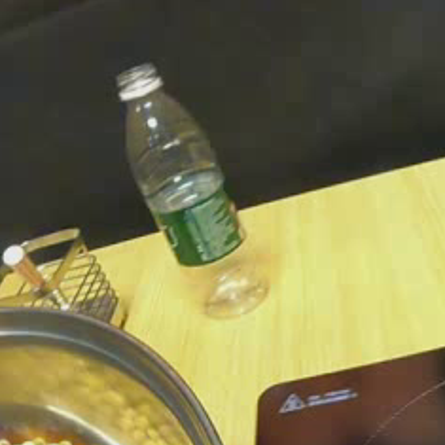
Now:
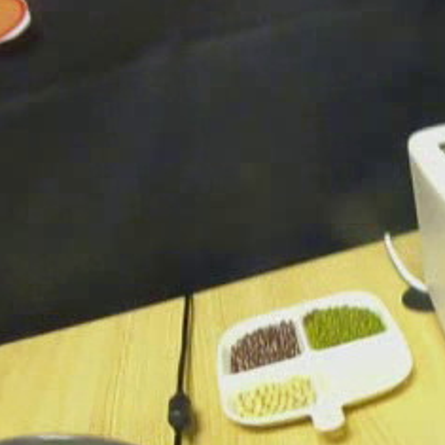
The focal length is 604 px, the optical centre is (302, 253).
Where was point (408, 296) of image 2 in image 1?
out of view
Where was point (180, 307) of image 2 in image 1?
out of view
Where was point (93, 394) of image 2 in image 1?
[419, 245]
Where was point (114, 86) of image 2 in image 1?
out of view
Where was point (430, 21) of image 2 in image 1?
out of view
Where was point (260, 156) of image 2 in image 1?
out of view
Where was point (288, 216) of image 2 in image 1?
out of view
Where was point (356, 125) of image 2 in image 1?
out of view
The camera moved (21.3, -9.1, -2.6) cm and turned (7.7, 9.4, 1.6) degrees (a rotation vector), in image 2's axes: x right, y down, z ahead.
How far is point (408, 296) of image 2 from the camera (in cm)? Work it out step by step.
Match in image 1: out of view, so can't triangulate
Depth ≈ 53.5 cm
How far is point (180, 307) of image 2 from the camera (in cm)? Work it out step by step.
Match in image 1: out of view, so can't triangulate
Depth ≈ 64.1 cm
